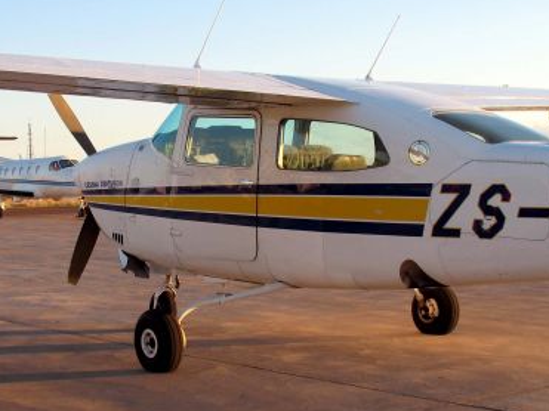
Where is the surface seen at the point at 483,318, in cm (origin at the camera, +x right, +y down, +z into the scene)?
(237, 129, 1030)

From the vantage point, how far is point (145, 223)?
842 centimetres

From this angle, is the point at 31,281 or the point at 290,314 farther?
the point at 31,281

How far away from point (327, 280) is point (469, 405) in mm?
1539

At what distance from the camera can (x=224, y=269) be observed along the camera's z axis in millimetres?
7893

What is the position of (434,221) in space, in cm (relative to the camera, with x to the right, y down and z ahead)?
(115, 11, 649)

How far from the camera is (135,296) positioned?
12.5 meters

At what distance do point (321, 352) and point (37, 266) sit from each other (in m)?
10.1

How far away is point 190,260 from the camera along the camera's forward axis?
8.08 m

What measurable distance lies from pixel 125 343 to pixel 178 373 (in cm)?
159

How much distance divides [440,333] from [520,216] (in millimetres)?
3273

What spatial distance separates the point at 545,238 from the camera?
19.7 feet

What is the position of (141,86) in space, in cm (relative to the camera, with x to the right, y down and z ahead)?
(-106, -95, 697)

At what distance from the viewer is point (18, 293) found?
1296 centimetres

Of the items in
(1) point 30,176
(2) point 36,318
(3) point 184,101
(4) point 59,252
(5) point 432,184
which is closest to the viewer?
(5) point 432,184

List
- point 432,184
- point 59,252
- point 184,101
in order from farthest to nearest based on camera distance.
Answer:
point 59,252 > point 184,101 > point 432,184

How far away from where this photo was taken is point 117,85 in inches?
273

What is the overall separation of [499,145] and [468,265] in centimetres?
88

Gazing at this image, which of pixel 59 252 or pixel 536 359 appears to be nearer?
pixel 536 359

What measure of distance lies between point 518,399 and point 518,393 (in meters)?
0.19

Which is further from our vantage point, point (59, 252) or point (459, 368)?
point (59, 252)

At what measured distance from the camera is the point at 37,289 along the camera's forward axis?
44.2 feet

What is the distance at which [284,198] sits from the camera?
728 cm
